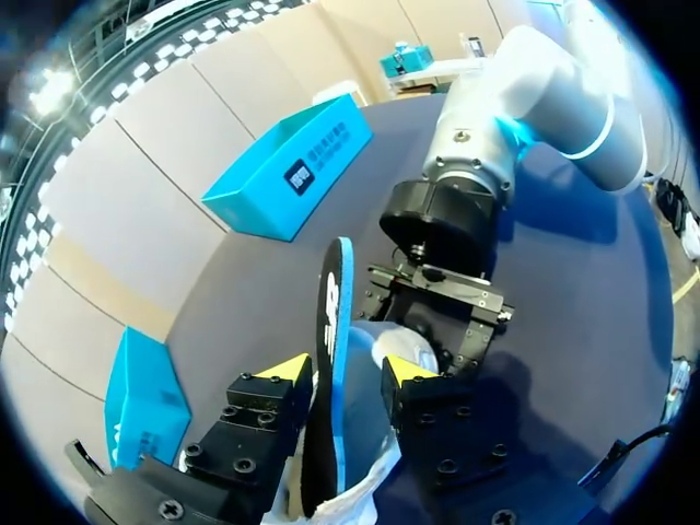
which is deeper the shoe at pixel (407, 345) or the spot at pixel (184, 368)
The spot at pixel (184, 368) sits farther back.
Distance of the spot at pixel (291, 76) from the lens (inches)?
Close to 65.5 inches.
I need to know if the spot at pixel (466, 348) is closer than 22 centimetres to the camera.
yes
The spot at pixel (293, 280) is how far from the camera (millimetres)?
362 millimetres.
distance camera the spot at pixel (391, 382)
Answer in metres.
That's 0.088 metres.
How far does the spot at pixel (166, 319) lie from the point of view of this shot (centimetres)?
About 139.6 centimetres.
